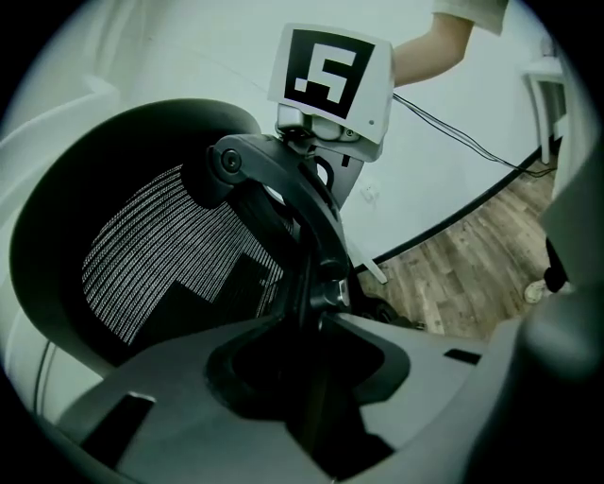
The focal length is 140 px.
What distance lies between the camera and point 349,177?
135mm

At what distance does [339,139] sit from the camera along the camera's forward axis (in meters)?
0.10

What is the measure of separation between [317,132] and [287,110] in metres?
0.03

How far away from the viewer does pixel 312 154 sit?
0.431ft

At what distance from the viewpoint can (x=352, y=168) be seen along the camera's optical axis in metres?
0.13

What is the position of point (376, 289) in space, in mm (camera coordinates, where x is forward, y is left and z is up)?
(1037, -584, -384)

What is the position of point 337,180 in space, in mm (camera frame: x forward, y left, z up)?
(141, -36, 65)

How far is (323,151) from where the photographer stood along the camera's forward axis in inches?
5.02

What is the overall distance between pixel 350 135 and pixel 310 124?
1.37 inches

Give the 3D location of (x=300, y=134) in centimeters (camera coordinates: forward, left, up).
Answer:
(10.8, 0.2, 9.5)

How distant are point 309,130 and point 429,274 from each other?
1121mm

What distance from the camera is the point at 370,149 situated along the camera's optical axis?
0.11 meters

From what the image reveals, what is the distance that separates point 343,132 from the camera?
0.10m

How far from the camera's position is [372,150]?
106 millimetres

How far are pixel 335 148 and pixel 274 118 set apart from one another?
83.2 cm

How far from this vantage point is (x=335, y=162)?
13.0 cm
